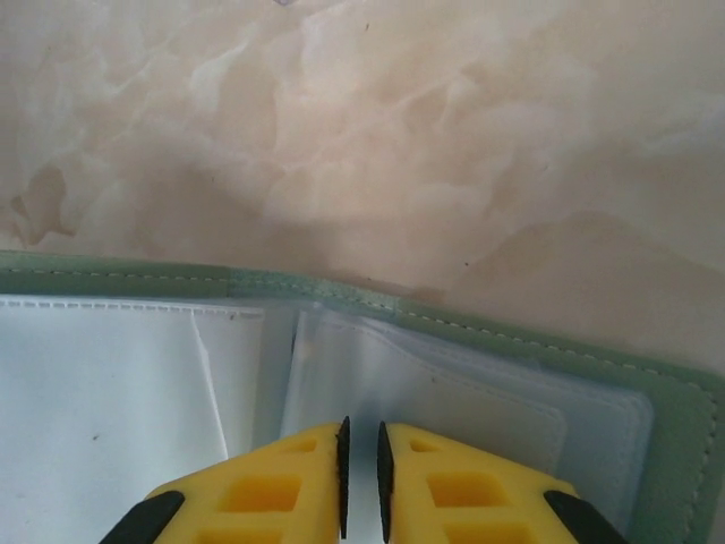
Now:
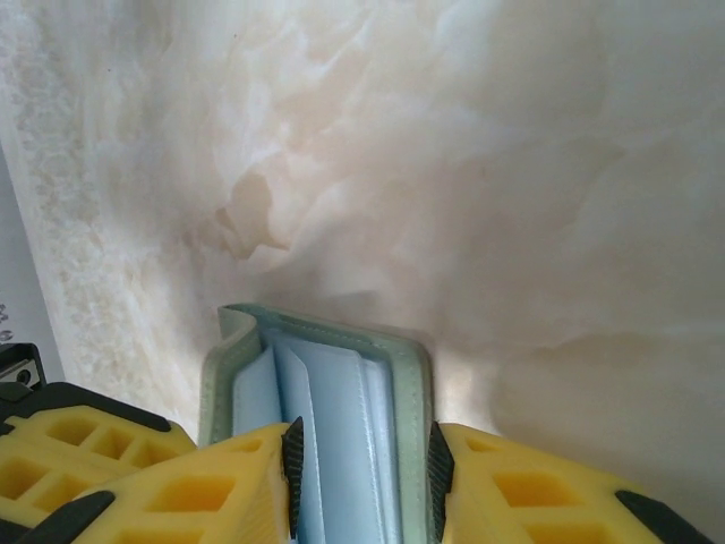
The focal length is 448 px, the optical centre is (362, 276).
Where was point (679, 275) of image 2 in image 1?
[306, 252]
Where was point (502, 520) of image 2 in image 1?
on the gripper
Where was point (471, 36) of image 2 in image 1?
[210, 87]
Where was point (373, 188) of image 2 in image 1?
[143, 186]
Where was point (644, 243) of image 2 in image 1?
[290, 231]
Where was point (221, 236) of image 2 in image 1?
[14, 222]
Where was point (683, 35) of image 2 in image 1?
[307, 109]
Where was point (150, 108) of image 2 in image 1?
out of view
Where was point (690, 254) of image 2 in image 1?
[310, 238]
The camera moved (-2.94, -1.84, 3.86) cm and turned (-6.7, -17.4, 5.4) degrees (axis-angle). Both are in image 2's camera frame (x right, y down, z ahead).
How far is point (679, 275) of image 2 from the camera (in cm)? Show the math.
In image 1: (306, 252)
Lens distortion: small
Without the rotation = (306, 252) rotated by (6.7, 17.4, -5.4) degrees = (439, 197)
Parallax in x = 439 − 679 = -240 px
Pixels from centre = 439 − 362 = 77 px
Depth = (focal length × move right − pixels from centre × move ahead) ÷ parallax = (448 × (-2.94) − 77 × 3.86) ÷ (-240) = (-1317.12 − 297.22) ÷ (-240) = -1614.34 ÷ (-240) = 6.7 cm
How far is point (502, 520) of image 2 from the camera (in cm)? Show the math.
In image 1: it moves with the camera, so can't triangulate
Estimated depth ≈ 5.6 cm
